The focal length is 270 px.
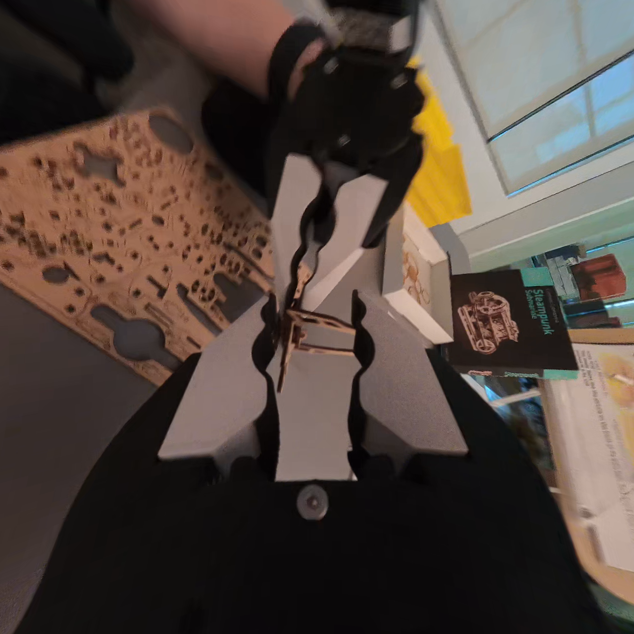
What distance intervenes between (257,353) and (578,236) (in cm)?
395.0

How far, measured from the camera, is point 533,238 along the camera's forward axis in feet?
9.688

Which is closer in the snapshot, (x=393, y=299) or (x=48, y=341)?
(x=48, y=341)

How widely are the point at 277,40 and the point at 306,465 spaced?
337mm

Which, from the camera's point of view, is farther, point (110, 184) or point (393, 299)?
point (393, 299)

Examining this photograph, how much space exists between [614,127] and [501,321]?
345.1cm

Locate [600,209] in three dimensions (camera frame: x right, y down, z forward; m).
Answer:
(2.644, -0.998, 2.478)

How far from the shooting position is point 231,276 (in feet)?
0.674

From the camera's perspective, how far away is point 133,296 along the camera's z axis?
6.11 inches

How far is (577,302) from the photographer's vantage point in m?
3.200

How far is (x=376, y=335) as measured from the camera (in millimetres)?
100

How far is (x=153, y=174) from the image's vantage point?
0.599ft

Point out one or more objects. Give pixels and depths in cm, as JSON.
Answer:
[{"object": "yellow bin", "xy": [439, 178], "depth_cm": 40.4}, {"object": "assembly", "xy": [298, 329], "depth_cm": 17.8}, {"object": "dark printed box", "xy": [504, 319], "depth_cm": 43.8}]

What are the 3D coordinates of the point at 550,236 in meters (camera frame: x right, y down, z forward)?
(2.532, -0.876, 2.887)

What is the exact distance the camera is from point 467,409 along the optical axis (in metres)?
0.072

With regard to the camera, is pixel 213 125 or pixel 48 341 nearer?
pixel 48 341

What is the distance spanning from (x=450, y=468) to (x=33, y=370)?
172 mm

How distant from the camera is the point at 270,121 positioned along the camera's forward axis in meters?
0.261
